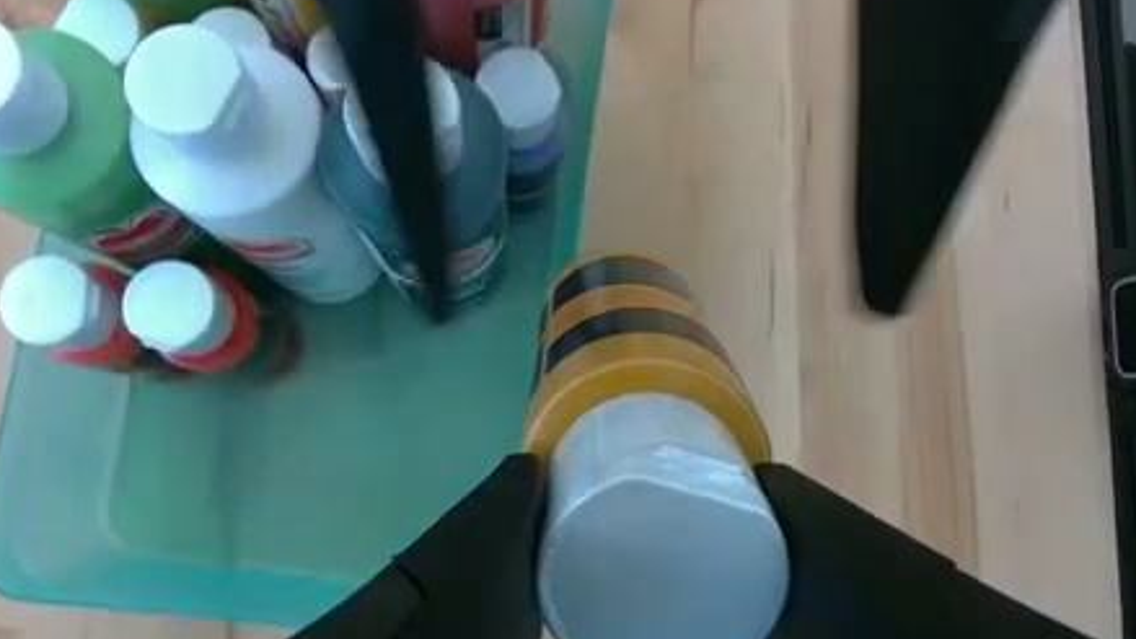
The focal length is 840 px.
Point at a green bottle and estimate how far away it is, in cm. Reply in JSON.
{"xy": [21, 99], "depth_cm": 19.3}
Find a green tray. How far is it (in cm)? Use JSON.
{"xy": [197, 498], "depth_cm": 33.8}
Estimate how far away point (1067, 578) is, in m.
0.36
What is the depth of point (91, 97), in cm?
21.4
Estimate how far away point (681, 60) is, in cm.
37.5
